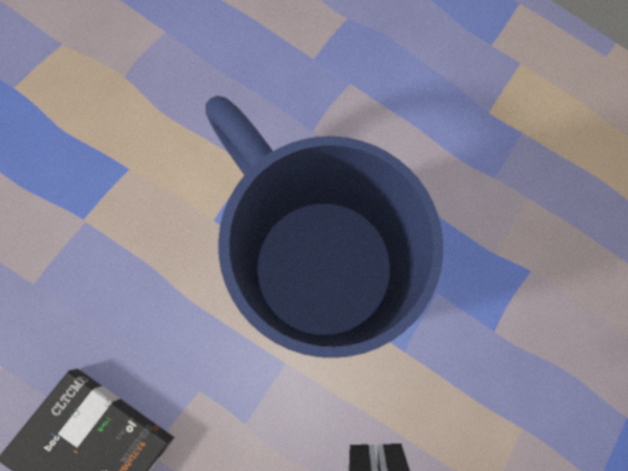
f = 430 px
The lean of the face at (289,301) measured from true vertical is 90°.
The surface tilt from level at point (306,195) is 88°.
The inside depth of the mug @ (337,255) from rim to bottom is 6.8 cm.
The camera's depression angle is 79°.
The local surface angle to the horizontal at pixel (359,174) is 89°.
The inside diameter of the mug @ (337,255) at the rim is 6.5 cm.
